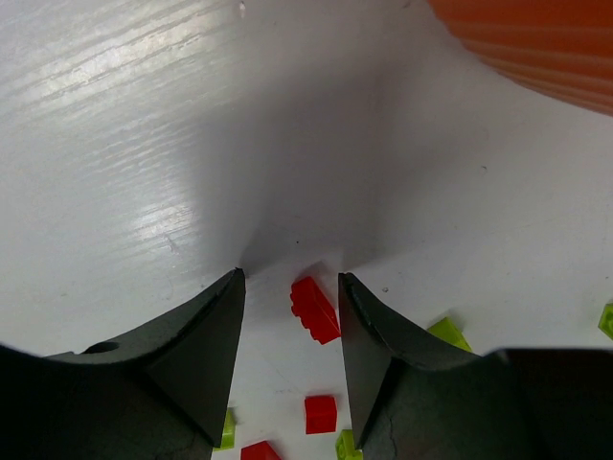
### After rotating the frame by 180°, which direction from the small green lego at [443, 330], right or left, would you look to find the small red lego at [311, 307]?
right

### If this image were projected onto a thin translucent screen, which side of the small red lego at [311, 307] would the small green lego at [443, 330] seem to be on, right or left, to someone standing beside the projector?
right

